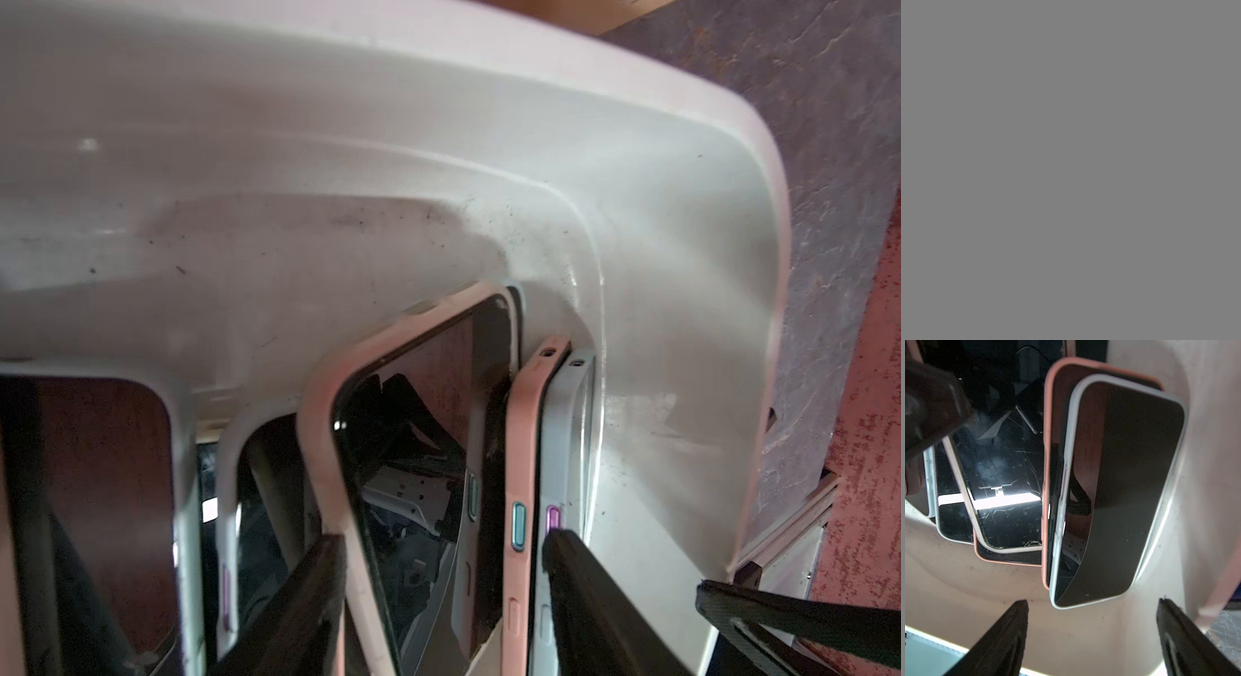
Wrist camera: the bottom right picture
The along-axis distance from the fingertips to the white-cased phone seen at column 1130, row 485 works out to two inches.
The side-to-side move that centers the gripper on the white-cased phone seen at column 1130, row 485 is one inch to the right.
